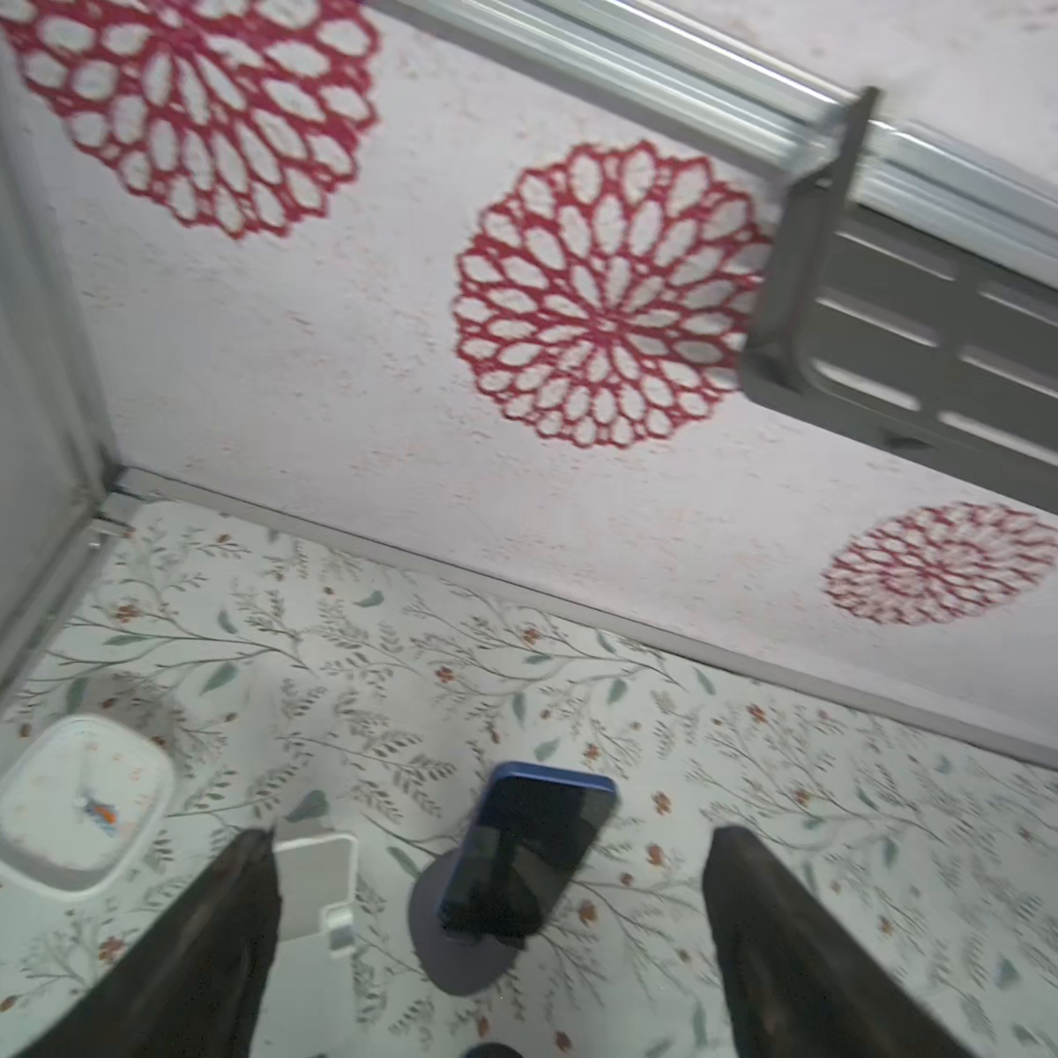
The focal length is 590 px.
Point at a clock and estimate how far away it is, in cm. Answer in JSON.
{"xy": [70, 817], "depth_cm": 36.0}
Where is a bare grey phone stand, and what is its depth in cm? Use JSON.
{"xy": [465, 960], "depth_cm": 40.0}
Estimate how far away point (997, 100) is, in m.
0.260
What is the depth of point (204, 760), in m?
0.424
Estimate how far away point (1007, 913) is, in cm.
52.4
